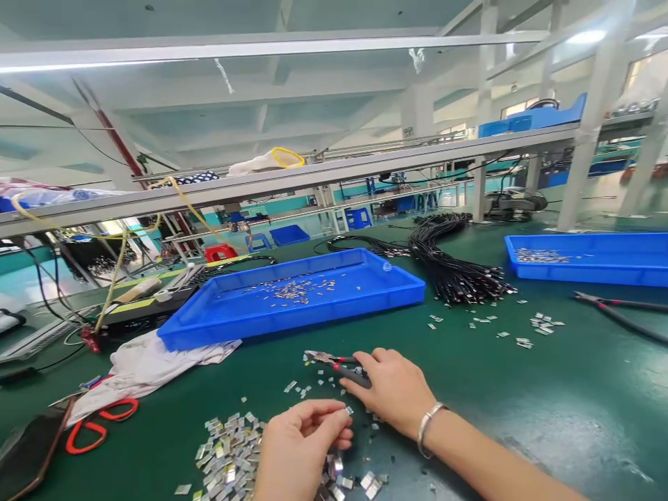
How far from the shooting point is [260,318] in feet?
1.406

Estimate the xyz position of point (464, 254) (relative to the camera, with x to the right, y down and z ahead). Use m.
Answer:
(0.553, 0.019, 0.974)

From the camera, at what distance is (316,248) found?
1.093m

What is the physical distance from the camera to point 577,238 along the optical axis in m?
0.661

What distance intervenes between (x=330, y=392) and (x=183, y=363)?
0.948 feet

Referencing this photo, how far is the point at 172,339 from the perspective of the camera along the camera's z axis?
0.402m

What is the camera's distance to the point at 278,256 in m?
1.099

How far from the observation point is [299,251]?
43.38 inches

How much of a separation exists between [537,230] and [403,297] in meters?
0.780

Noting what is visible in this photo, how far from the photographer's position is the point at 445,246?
106.6cm

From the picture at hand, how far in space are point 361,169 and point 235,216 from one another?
34.8 cm

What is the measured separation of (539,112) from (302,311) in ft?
3.469

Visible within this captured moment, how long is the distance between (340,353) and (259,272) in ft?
1.565

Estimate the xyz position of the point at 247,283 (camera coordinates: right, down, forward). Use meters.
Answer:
(-0.301, 0.153, 0.744)

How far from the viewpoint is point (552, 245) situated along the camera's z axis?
685mm

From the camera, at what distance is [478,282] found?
50.4cm

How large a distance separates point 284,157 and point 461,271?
519 mm

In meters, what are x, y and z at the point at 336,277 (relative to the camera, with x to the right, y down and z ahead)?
(0.006, 0.113, 0.710)
